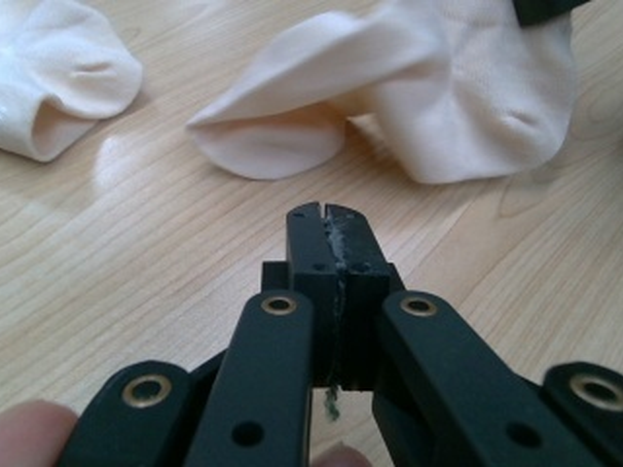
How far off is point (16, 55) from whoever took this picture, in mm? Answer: The depth is 180 mm.
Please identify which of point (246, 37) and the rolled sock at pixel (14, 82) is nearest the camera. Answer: It looks like the rolled sock at pixel (14, 82) is nearer.
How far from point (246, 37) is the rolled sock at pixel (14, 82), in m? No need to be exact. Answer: About 0.13 m apart.
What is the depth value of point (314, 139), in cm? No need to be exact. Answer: Maybe 19 cm.
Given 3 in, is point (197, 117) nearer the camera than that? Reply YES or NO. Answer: NO
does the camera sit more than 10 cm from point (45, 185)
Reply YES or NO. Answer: YES
